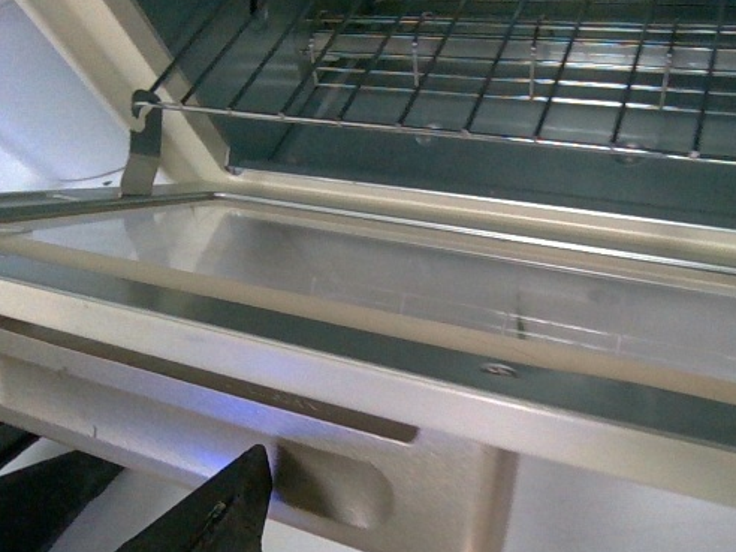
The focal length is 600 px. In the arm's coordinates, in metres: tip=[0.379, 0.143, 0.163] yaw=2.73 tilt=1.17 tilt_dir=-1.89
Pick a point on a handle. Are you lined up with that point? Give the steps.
Handle: at (350, 471)
Where the gripper would land, going straight down: (500, 460)
Error right in the image: about -0.024 m
Error up in the image: about -0.003 m
Image right, in the arm's axes = (cos(yaw), sin(yaw)) = (cos(2.73), sin(2.73)) = (-0.916, 0.400)
Image up, in the arm's axes = (-sin(yaw), cos(yaw)) = (-0.400, -0.916)
Move = error right * image right + error up * image up = -0.024 * (-0.916, 0.400) + (-0.003) * (-0.400, -0.916) = (0.023, -0.007) m
Target = tip + move = (0.379, 0.143) + (0.023, -0.007) = (0.402, 0.136) m
Length of the move = sqrt(0.023^2 + (-0.007)^2) = 0.024 m
Lined up (within 0.02 m)? 0.024 >= 0.02, so no
